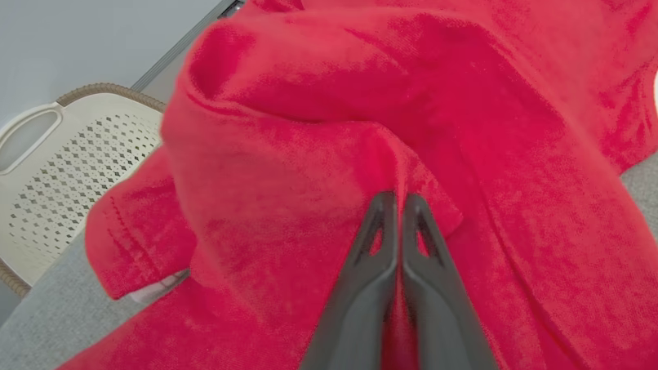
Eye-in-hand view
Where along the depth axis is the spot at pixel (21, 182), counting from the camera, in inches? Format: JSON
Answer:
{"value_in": 21.1}
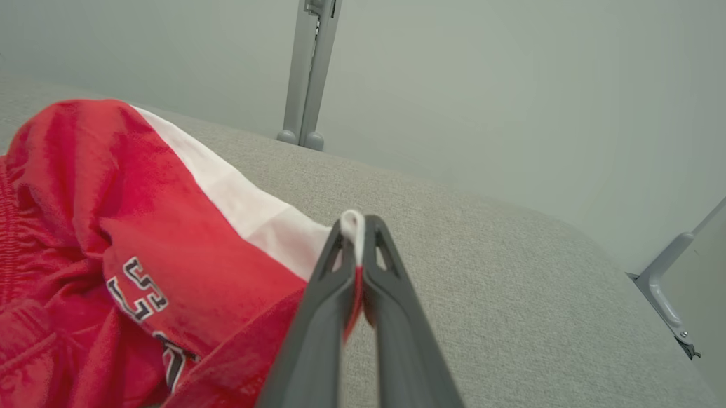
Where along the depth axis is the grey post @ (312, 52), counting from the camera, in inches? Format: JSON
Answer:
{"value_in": 24.4}
